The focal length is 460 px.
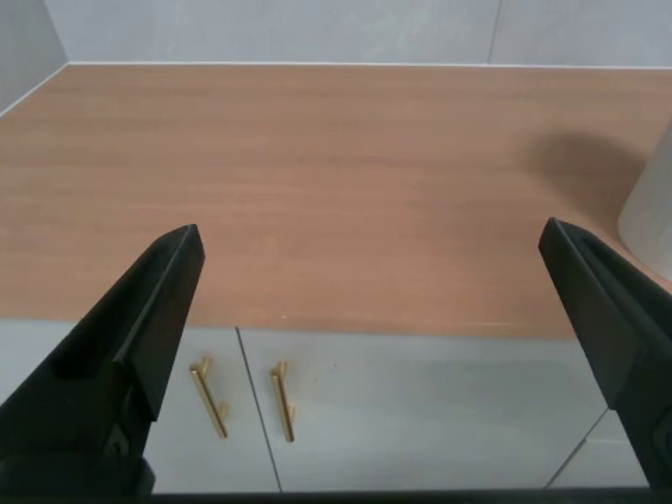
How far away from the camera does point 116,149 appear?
616 mm

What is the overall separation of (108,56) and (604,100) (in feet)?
2.877

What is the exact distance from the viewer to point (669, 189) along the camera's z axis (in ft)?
1.278

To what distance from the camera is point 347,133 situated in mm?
643

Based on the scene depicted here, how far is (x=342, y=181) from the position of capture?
54.9 cm

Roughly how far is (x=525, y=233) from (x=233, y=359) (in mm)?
327

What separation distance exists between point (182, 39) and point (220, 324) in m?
0.645

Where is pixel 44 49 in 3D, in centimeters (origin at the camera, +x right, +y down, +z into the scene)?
(-50.2, -34.8, 78.5)

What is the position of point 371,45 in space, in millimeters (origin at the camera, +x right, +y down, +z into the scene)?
(63, -368, 815)

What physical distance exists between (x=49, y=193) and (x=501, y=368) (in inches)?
21.36

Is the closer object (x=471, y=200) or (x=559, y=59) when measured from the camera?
(x=471, y=200)

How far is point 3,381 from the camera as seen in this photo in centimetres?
52.7

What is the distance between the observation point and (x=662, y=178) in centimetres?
39.7

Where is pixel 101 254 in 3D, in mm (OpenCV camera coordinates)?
(-235, 2, 457)

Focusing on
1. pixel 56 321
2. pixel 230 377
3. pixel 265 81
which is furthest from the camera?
pixel 265 81

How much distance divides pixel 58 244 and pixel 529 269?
1.556 ft

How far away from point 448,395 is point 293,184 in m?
0.298

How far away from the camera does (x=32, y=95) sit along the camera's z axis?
75.3 cm

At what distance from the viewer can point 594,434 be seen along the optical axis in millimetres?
548

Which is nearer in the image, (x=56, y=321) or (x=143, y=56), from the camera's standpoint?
(x=56, y=321)

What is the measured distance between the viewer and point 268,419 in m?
0.557

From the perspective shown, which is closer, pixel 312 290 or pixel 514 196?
pixel 312 290

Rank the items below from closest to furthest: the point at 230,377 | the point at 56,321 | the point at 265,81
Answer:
the point at 56,321
the point at 230,377
the point at 265,81
